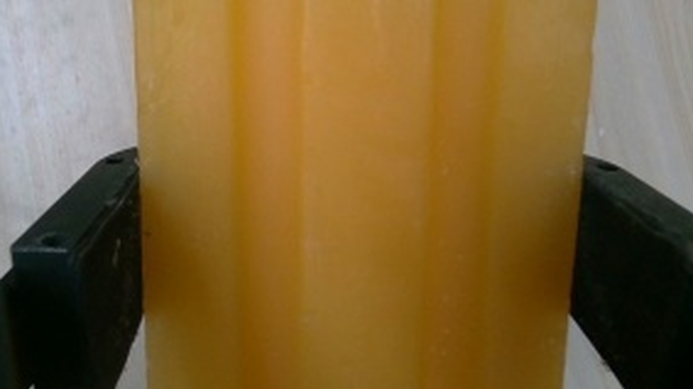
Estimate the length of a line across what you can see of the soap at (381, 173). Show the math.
Physical size ≈ 6.6 cm
Opposite edges: (140, 173), (579, 173)
Size in the image = 579 − 140 = 439 px
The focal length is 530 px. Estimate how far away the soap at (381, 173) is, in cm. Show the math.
Depth = focal length × physical size / size in the image = 530 × 6.6 / 439 = 8.0 cm
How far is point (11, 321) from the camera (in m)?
0.061
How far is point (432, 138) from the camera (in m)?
0.077
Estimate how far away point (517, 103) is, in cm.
7.8
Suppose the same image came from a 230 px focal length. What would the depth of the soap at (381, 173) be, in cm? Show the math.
Depth = focal length × physical size / size in the image = 230 × 6.6 / 439 = 3.5 cm
